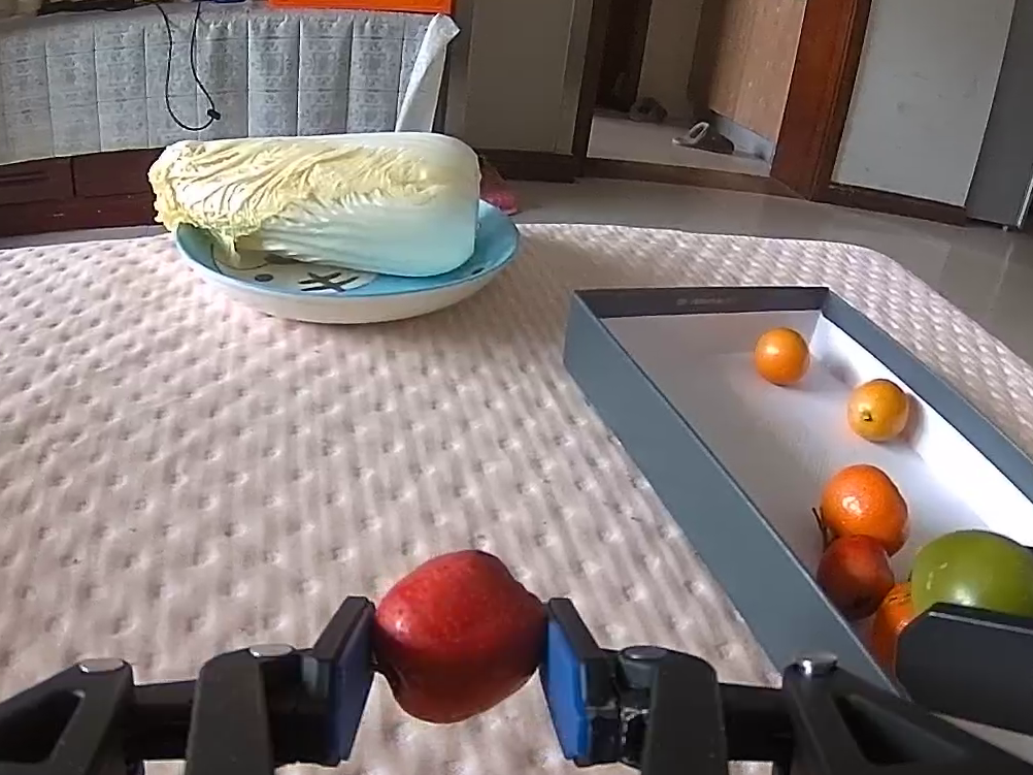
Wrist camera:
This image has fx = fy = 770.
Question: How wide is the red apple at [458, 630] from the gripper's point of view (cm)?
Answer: 3 centimeters

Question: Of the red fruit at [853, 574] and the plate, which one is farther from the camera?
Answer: the plate

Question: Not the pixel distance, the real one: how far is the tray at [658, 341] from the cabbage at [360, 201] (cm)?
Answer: 17 centimeters

